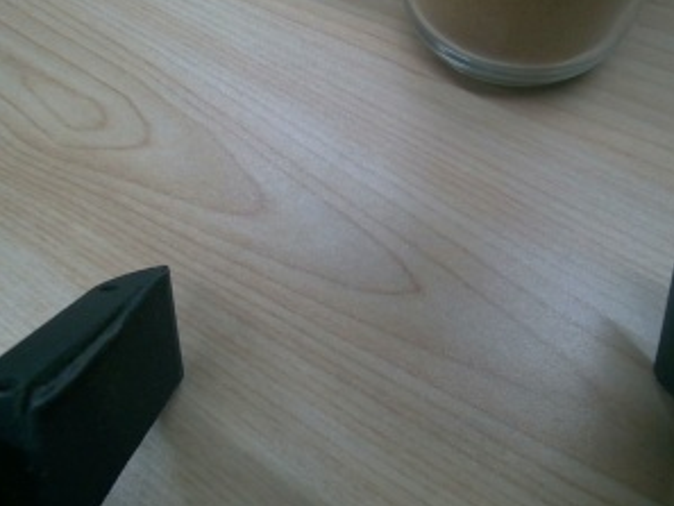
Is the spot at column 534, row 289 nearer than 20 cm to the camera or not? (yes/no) Yes.
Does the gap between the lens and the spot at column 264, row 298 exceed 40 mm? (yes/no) Yes.
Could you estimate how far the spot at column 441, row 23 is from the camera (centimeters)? Around 10.7 cm.
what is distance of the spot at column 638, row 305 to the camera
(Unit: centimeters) Somewhere near 8.9 cm.
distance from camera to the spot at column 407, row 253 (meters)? The depth is 0.097 m.
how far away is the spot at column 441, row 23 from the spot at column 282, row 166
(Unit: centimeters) approx 4.7 cm
